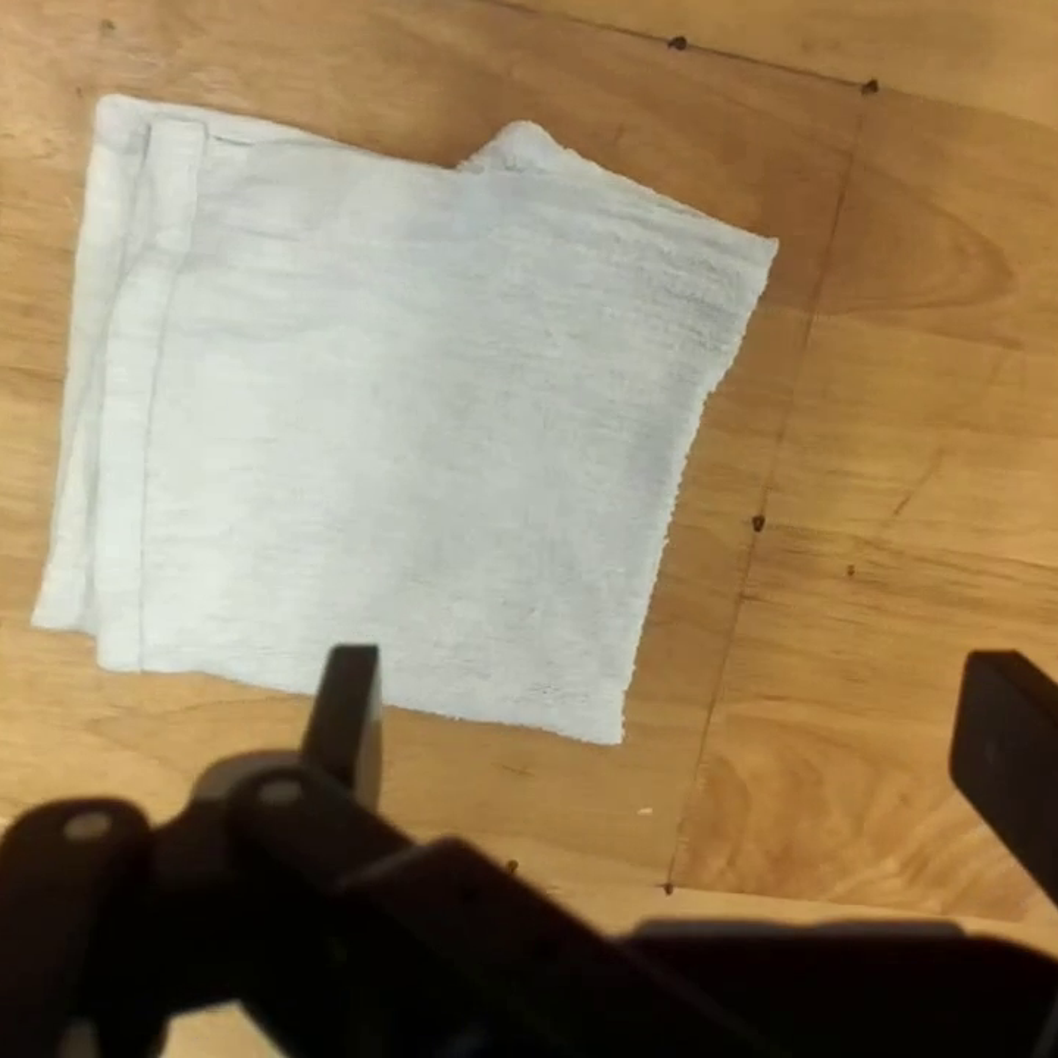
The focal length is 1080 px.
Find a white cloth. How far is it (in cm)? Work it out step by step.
Position in the image: (401, 350)
Edge pixels: (69, 358), (685, 451)
Apparent size = sqrt((685 - 69)**2 + (451 - 358)**2) = 623 px
Real size ~ 21.3 cm
Depth = focal length * real size / apparent size = 1080 * 21.3 / 623 = 36.9 cm
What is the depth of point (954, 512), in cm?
41.1
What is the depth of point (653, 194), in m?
0.36
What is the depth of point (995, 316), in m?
0.39
